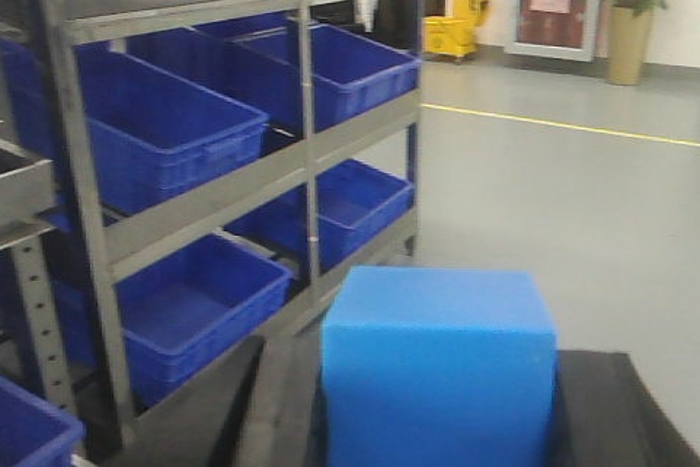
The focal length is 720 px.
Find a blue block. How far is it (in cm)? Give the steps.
Pixel: (441, 354)
Endpoints: (328, 398), (551, 405)
Span in the image = √((551 − 328)² + (405 − 398)²) = 223 px
Actual span ≈ 3.2 cm
Depth = focal length × actual span ÷ span in the image = 720 × 3.2 ÷ 223 = 10.3 cm
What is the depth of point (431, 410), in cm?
10.4
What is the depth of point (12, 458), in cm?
110.1
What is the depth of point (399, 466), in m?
0.106
